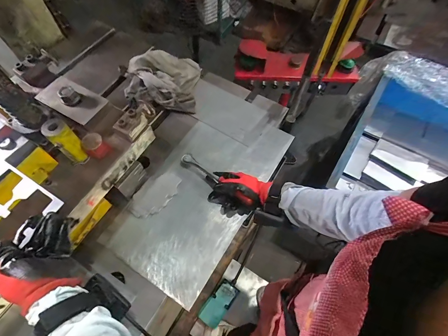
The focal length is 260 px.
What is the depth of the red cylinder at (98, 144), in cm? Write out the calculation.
Endpoints: (85, 134), (104, 156)
Physical size ≈ 6.0 cm
Size in pixels = √((104 − 85)² + (156 − 134)²) = 29 px
Distance = focal length × physical size / size in pixels = 260 × 6.0 / 29 = 53.8 cm
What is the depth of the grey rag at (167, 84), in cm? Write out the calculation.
Endpoints: (126, 70), (195, 86)
Physical size ≈ 21.1 cm
Size in pixels = √((195 − 126)² + (86 − 70)²) = 71 px
Distance = focal length × physical size / size in pixels = 260 × 21.1 / 71 = 77.3 cm
